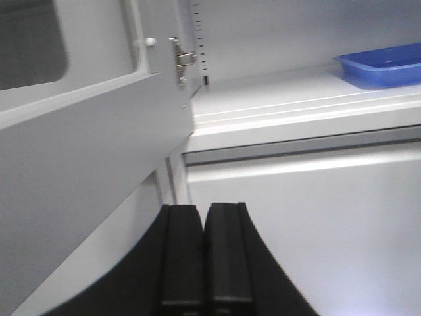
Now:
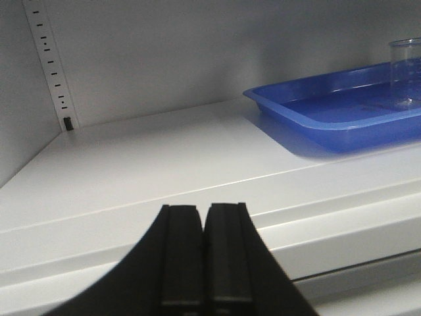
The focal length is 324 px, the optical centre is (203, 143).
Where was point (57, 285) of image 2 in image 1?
[243, 125]
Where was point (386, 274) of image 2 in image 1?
[398, 138]
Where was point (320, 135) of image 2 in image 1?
[375, 75]
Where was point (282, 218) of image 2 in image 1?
[345, 108]
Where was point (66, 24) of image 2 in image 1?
[212, 13]
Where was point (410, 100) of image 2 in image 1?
out of view
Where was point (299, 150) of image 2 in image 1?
[363, 87]
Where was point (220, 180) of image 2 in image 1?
[313, 99]
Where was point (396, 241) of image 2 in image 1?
[403, 120]
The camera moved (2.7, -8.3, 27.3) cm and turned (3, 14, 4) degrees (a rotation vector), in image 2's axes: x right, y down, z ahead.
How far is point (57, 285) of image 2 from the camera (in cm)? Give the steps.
Same point in image 1: (243, 125)
Lens distortion: small
Without the rotation = (243, 125) rotated by (-3, -14, -4) degrees = (163, 142)
Disparity in y = 142 - 285 = -143 px
Pixels from centre = 142 - 143 = -1 px
Depth = (focal length * move down - pixels from centre * move ahead) / disparity = (324 * (-8.3) - (-1) * 27.3) / (-143) = (-2689.2 - (-27.3)) / (-143) = -2661.9 / (-143) = 18.6 cm
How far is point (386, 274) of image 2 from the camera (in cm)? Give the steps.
Same point in image 1: (398, 138)
Lens distortion: small
Without the rotation = (398, 138) rotated by (-3, -14, -4) degrees = (302, 145)
Disparity in y = 145 - 274 = -129 px
Pixels from centre = 145 - 143 = 2 px
Depth = (focal length * move down - pixels from centre * move ahead) / disparity = (324 * (-8.3) - 2 * 27.3) / (-129) = (-2689.2 - 54.6) / (-129) = -2743.8 / (-129) = 21.3 cm
